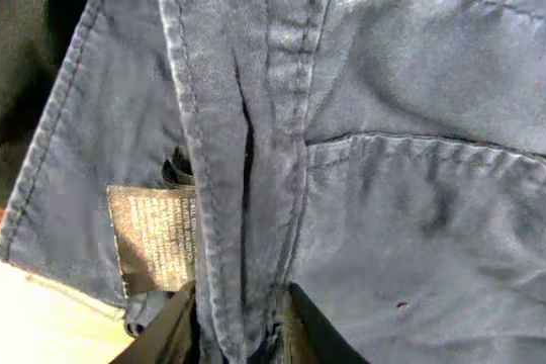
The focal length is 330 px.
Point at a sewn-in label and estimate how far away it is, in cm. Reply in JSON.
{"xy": [153, 212], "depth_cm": 12.9}
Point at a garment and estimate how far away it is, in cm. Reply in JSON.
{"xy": [363, 112], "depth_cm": 13.9}
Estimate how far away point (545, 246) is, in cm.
15.8
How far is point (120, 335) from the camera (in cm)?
14.6
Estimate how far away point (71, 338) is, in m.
0.143
